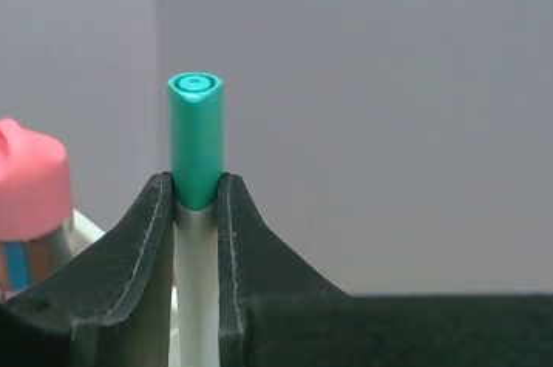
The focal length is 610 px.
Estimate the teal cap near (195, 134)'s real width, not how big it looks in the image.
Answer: Around 11mm, I'd say.
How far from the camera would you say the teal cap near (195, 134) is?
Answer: 129mm from the camera.
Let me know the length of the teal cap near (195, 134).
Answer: I'd guess 31mm.
